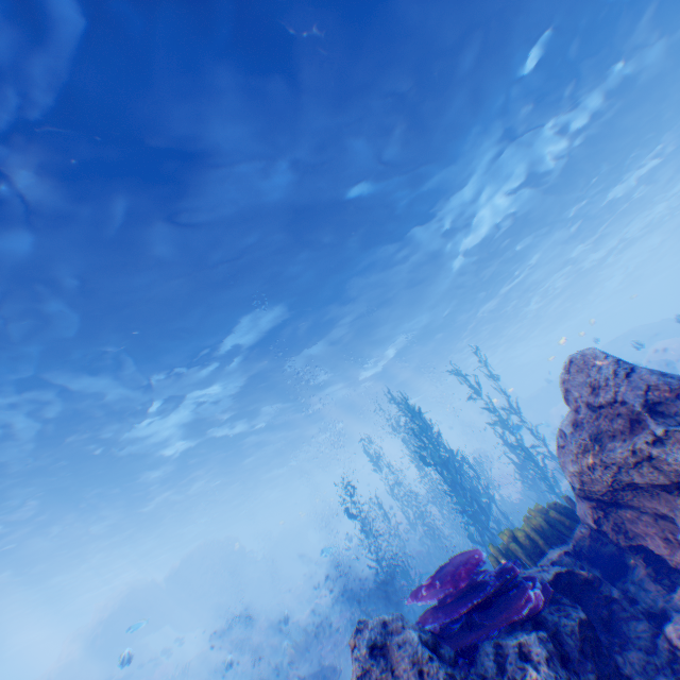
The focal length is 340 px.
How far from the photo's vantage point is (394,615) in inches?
134

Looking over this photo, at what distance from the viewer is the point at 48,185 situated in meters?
7.04

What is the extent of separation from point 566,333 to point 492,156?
60.5m

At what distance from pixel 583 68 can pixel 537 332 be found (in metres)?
40.7

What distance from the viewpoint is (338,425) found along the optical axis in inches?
1389

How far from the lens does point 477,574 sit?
390 centimetres

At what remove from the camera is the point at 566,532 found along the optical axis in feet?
17.3

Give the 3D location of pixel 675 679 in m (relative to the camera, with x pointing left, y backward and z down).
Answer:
(-3.19, -3.23, 3.23)

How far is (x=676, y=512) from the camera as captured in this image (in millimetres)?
3641

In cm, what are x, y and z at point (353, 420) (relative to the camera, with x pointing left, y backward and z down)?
(-143, -3656, 863)

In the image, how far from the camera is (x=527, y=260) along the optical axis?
23.5 metres

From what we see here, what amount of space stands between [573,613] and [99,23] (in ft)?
34.5

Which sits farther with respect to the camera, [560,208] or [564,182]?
[560,208]

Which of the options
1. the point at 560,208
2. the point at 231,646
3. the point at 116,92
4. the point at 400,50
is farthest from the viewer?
the point at 231,646

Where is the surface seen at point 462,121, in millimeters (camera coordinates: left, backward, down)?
(-3945, -10930, -7019)

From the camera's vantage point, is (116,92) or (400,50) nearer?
(116,92)

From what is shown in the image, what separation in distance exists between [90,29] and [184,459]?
22.3 meters

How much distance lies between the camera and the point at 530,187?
16078 millimetres

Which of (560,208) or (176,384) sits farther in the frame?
(560,208)

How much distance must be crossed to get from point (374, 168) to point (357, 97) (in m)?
2.31

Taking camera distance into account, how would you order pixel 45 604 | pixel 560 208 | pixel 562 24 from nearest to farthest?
pixel 562 24, pixel 560 208, pixel 45 604

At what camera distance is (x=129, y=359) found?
12.4 metres

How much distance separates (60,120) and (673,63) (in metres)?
21.3
